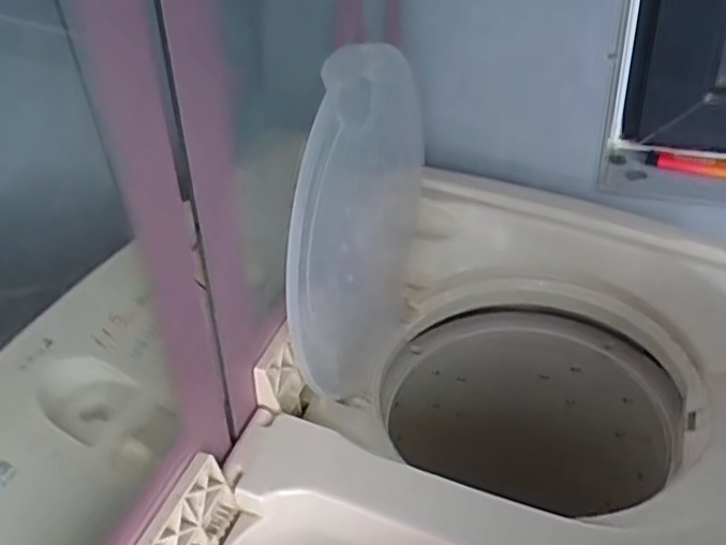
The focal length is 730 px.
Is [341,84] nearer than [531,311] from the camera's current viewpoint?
Yes

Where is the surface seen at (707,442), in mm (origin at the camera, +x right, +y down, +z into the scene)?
(245, 121, 523)

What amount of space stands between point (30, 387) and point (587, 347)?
520 millimetres

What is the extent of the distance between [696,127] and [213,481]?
0.585m

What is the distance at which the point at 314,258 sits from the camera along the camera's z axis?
1.513 feet

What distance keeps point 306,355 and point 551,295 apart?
1.036 feet

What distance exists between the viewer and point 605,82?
2.337 feet

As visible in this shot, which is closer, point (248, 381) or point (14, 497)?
point (14, 497)

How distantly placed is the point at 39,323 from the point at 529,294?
1.448 feet

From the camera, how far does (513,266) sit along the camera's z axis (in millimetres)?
694

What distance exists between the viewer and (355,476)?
46.1cm

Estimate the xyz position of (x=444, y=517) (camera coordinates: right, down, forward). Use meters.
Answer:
(0.049, 0.147, 0.440)

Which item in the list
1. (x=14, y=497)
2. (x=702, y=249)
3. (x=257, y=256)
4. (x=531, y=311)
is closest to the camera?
(x=14, y=497)

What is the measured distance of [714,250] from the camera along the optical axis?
26.26 inches

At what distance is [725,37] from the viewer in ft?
2.635

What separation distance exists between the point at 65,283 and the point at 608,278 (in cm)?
47.5

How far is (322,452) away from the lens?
0.476m

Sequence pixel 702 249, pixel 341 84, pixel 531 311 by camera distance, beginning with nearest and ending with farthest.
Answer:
pixel 341 84 < pixel 702 249 < pixel 531 311

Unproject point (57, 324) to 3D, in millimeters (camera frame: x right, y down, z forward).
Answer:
(-193, 33, 463)

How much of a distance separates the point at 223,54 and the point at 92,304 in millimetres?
430

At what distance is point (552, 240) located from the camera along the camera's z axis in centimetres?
68.1

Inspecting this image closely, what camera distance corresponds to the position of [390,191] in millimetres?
630

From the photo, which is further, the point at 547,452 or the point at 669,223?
the point at 547,452
